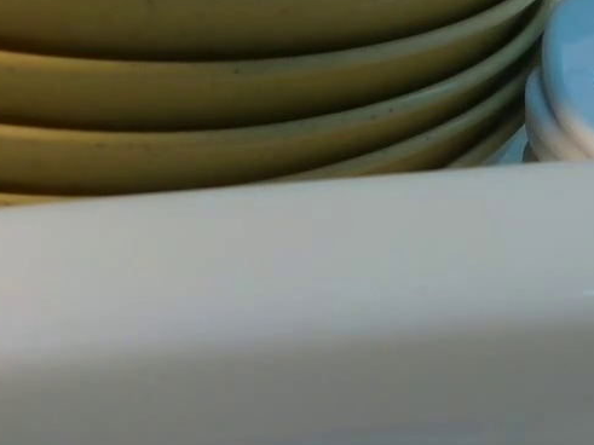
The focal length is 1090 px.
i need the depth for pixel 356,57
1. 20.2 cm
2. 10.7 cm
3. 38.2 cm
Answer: 1.
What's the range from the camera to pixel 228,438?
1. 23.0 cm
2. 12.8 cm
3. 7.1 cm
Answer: 2.
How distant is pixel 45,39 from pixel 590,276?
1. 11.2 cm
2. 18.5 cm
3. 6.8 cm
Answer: 1.
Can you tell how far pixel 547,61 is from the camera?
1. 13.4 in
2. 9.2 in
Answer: 2.
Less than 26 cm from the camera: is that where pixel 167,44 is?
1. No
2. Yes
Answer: 2.
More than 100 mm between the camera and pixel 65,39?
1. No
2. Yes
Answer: 2.
